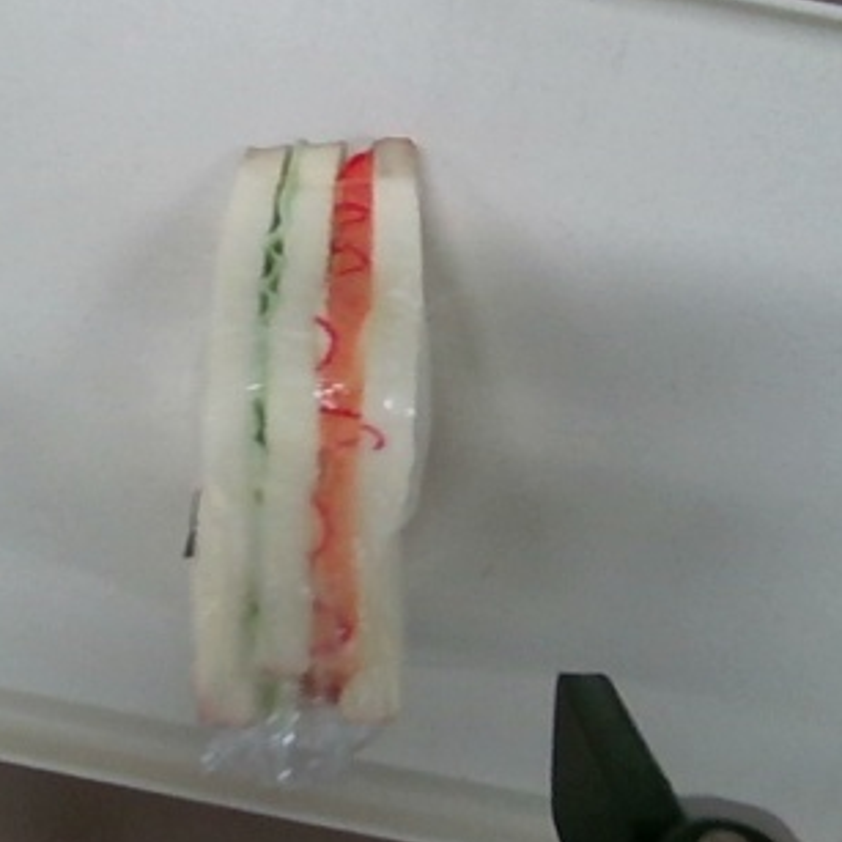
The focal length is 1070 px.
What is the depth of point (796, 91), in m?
0.275
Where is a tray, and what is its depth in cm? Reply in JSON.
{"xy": [763, 335], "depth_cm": 29.3}
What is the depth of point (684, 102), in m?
0.278
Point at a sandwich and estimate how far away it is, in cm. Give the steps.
Location: (316, 445)
Endpoints: (197, 450), (419, 466)
Size in the image = √((419 - 197)² + (466 - 450)²) = 223 px
Actual size ≈ 4.7 cm
Distance = focal length × actual size / size in the image = 1070 × 4.7 / 223 = 22.6 cm
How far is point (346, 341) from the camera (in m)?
0.227
